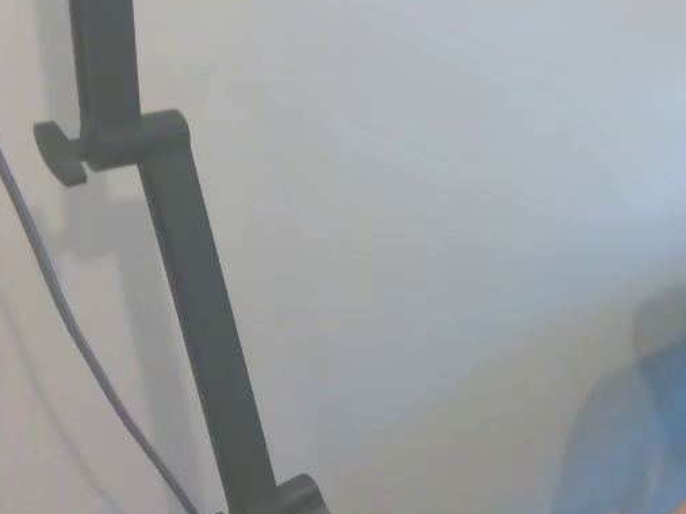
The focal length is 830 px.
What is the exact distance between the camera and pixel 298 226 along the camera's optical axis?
2.053 feet

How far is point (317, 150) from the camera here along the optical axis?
2.046ft

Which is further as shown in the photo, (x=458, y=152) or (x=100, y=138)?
(x=458, y=152)

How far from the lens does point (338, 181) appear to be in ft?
2.108

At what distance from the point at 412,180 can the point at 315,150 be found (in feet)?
0.342

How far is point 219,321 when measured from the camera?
1.502 feet

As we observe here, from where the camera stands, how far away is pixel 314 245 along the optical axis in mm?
639

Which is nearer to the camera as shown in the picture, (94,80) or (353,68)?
(94,80)

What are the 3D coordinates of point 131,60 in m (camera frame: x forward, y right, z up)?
(0.423, -0.106, 0.099)

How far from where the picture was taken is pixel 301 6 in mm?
590

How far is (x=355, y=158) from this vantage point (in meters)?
0.648

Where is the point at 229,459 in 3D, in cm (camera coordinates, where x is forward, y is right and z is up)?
(47.2, -6.5, -11.6)

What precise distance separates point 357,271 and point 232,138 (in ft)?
0.529

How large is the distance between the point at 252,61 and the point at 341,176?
0.117 metres

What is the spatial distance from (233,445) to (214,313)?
0.079 meters

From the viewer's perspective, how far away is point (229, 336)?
46.1cm

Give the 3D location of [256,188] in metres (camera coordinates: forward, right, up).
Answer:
(0.596, -0.062, 0.049)

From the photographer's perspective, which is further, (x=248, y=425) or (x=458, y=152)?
(x=458, y=152)

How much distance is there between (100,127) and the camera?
1.380ft

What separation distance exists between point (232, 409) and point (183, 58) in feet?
0.755
